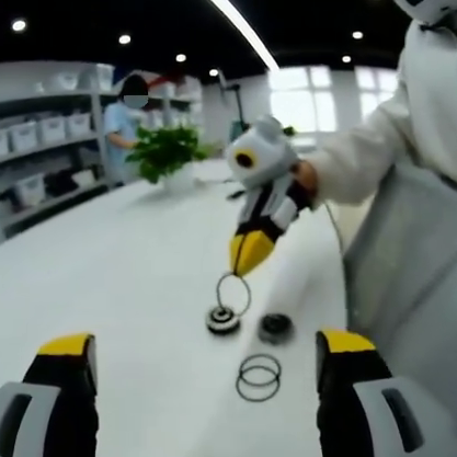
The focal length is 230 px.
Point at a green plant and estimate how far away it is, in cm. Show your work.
Pixel: (163, 150)
Edge pixels: (133, 162), (196, 131)
Apparent span = sqrt((196 - 133)**2 + (162 - 131)**2) = 70 px
Physical span ~ 28.3 cm
Distance from the camera = focal length * physical span / apparent span = 230 * 28.3 / 70 = 93.0 cm
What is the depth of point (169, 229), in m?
0.616
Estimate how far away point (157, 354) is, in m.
0.244
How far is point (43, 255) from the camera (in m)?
0.569
